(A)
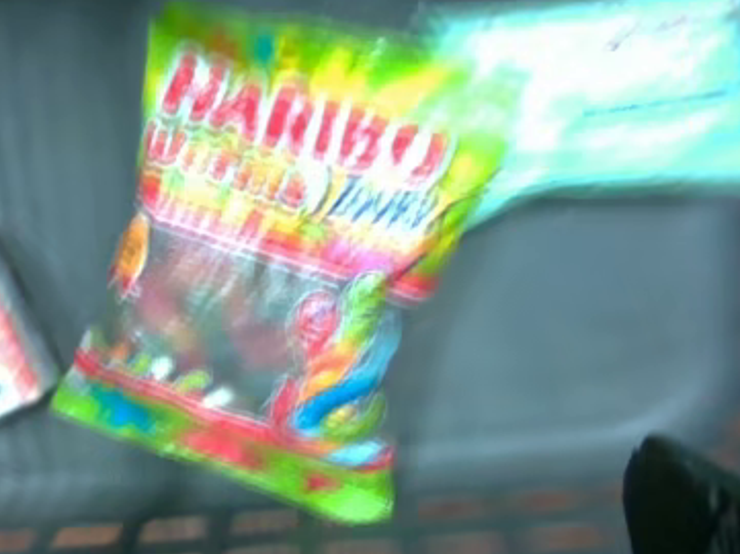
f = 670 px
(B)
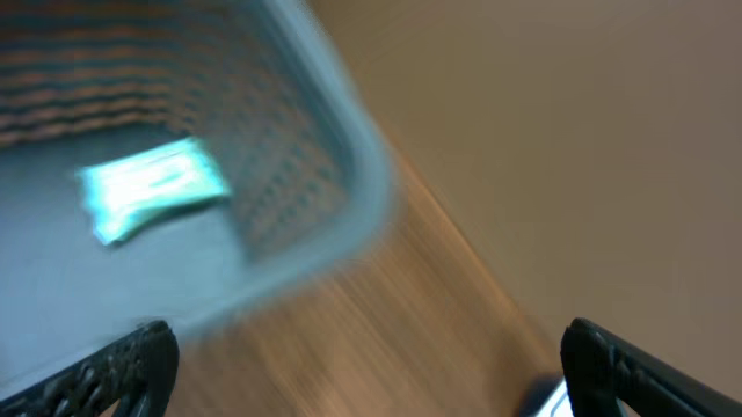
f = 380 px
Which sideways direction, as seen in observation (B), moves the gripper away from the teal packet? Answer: right
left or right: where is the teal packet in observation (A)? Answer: right
